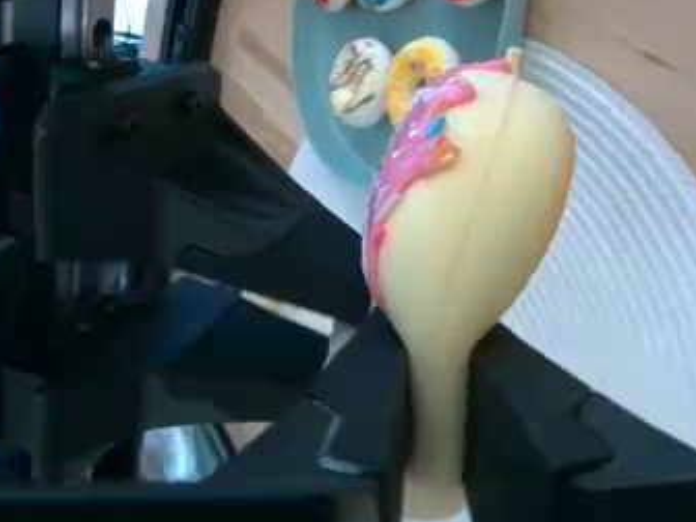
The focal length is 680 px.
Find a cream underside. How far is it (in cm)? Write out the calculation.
Pixel: (473, 212)
Edge pixels: (380, 268), (502, 310)
Size in pixels = sqrt((502 - 380)**2 + (310 - 268)**2) = 129 px
Physical size ~ 1.8 cm
Distance from the camera = focal length * physical size / size in pixels = 680 * 1.8 / 129 = 9.5 cm
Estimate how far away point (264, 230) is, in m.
0.139
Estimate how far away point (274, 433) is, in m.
0.065
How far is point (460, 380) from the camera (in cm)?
9.1
